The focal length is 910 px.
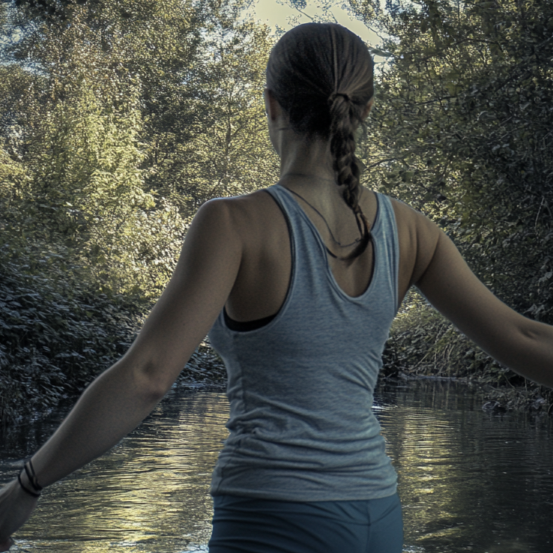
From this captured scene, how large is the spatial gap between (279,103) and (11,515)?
91cm

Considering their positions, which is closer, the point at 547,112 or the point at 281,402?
the point at 281,402

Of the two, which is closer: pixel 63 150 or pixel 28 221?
pixel 28 221

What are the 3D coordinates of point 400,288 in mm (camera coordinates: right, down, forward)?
(255, 25, 1863)

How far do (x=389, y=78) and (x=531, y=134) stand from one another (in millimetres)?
5607

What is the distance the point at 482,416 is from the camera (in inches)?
508

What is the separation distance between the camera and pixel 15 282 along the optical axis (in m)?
13.9

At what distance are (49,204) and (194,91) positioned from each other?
20.3 metres

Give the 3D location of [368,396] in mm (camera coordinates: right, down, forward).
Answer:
(172, 226, 1706)

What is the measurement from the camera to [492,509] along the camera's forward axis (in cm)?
665

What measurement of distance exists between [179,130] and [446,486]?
3432cm

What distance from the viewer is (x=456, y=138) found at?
1324cm

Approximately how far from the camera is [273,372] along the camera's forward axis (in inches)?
61.8

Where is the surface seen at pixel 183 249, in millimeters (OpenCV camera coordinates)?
(-164, -47, 1596)

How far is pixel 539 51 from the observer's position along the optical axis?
12.8 metres

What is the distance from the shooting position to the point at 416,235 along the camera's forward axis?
1.85 metres

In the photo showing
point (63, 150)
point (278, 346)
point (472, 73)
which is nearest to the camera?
point (278, 346)

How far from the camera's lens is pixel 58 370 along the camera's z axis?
13.6m

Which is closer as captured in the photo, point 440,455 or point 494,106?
point 440,455

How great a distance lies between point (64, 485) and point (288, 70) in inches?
249

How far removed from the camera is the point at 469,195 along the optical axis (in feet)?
44.9

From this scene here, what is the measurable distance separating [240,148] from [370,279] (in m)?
40.8

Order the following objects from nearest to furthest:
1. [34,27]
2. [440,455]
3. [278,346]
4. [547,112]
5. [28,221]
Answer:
[278,346], [440,455], [547,112], [28,221], [34,27]
